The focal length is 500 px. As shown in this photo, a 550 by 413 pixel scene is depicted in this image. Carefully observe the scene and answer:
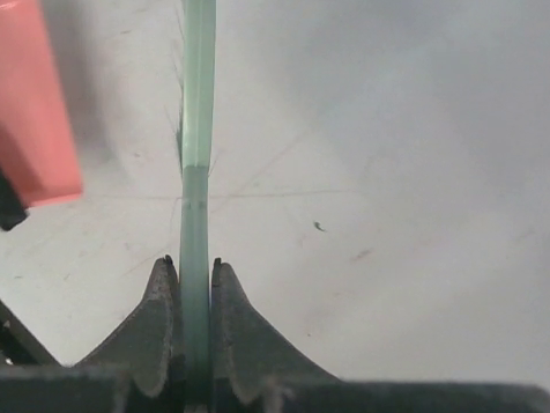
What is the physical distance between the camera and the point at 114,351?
7.8 cm

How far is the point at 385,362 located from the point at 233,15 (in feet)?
1.072

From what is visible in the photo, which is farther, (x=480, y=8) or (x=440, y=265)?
(x=440, y=265)

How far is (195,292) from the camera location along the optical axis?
110 mm

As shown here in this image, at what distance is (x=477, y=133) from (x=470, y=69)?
0.052 m

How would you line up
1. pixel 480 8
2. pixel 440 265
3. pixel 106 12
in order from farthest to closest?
pixel 440 265, pixel 480 8, pixel 106 12

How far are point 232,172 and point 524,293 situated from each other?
0.285 m

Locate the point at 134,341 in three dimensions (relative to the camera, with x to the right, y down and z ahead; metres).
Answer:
(-0.024, 0.023, 0.082)

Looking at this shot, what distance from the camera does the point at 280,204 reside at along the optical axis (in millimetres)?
418

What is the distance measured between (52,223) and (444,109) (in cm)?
33.3

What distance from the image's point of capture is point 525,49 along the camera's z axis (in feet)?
1.410

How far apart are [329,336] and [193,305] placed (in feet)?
1.198

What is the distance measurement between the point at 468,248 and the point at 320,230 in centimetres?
13.3

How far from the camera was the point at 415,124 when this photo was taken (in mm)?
426

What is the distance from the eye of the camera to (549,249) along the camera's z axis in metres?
0.472

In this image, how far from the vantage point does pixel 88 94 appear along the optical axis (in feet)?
1.218

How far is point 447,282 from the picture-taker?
1.514 feet

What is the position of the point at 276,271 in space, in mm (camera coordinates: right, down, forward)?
(0, 55, 430)

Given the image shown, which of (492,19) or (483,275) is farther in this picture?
(483,275)

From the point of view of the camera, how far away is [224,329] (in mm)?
90

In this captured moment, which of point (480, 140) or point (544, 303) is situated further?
point (544, 303)

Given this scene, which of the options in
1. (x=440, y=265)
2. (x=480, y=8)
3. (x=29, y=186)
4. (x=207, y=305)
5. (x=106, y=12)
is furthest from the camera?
(x=440, y=265)

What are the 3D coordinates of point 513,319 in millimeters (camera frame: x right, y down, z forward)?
(213, 103, 481)
